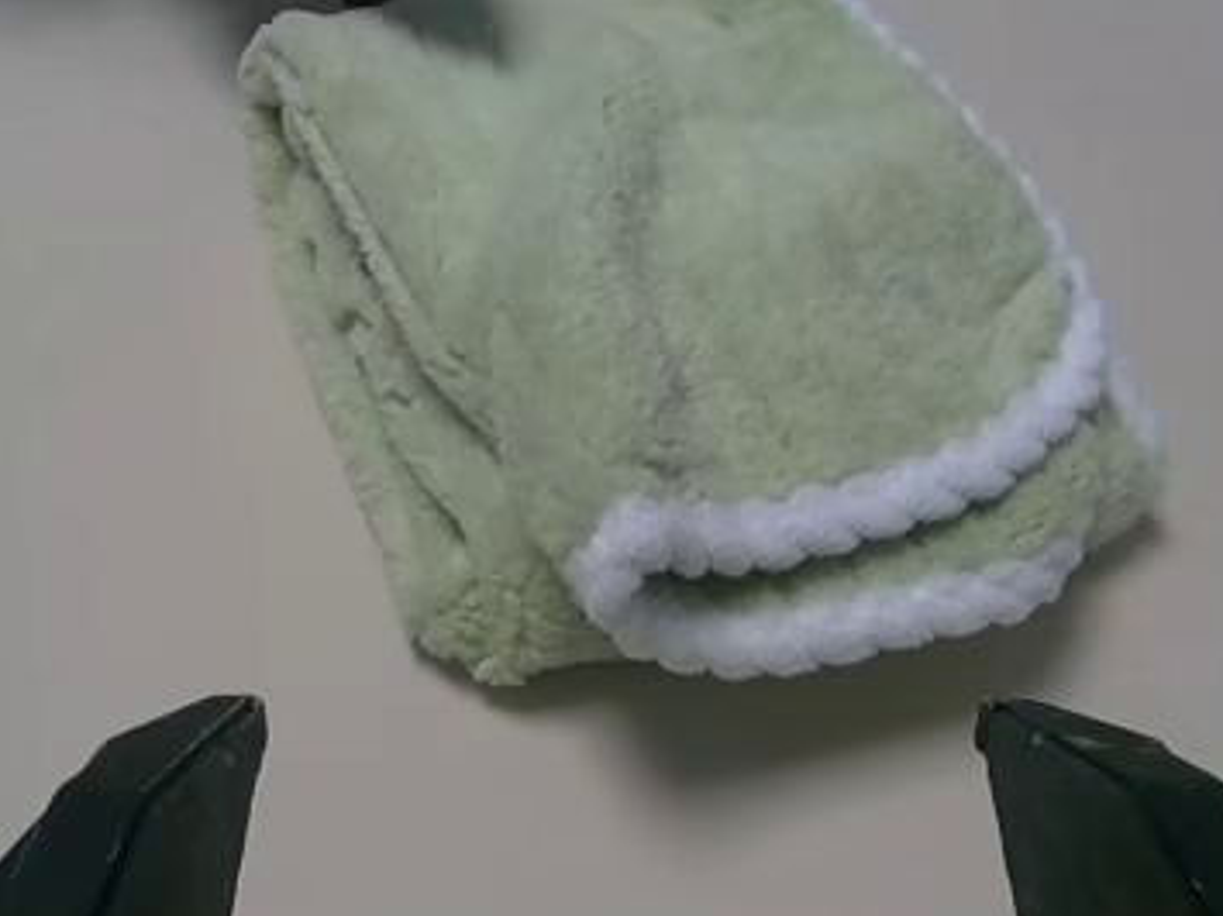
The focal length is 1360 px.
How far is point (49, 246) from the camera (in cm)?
28.1
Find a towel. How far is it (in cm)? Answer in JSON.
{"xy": [683, 321], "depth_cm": 20.6}
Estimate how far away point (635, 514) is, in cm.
18.2
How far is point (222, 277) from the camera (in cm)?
27.8
